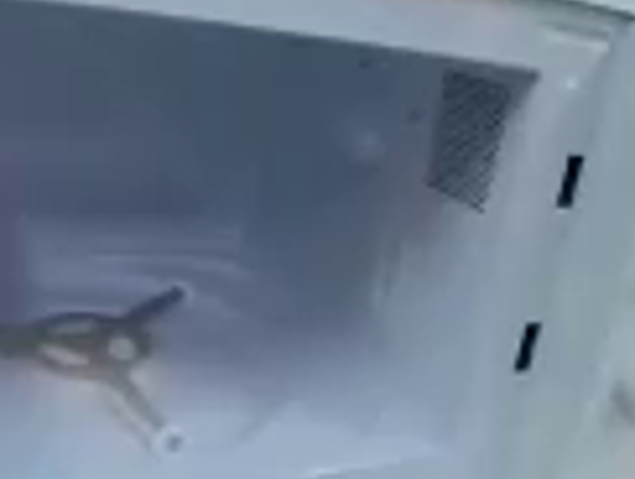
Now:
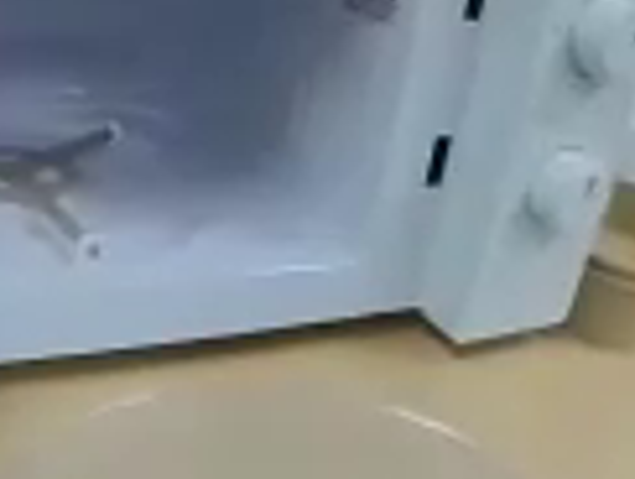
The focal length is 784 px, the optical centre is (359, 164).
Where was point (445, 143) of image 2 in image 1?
[534, 329]
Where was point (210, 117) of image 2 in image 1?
[288, 273]
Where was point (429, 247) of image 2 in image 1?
[516, 432]
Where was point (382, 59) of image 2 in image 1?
[472, 246]
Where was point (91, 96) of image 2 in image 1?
[165, 251]
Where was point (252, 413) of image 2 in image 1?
out of view
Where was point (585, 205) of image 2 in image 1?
out of view
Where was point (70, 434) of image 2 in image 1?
out of view
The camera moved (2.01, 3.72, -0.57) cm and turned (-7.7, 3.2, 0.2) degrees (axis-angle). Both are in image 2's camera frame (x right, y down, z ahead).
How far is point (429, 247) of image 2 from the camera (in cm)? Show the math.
Match in image 1: (516, 432)
Lens distortion: too large to triangulate
Depth by eye ~ 38.5 cm
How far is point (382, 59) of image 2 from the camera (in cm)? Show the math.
Match in image 1: (472, 246)
Lens distortion: small
Corrected for the turn = (472, 246) rotated by (7.7, -3.2, -0.2) degrees = (427, 140)
Shift in y = 140 - 59 = 81 px
Pixels from centre = 140 - 164 = -24 px
Depth = (focal length * move down - pixels from centre * move ahead) / shift = (784 * 3.72 - (-24) * (-0.57)) / 81 = (2916.48 - 13.68) / 81 = 2902.8 / 81 = 35.8 cm
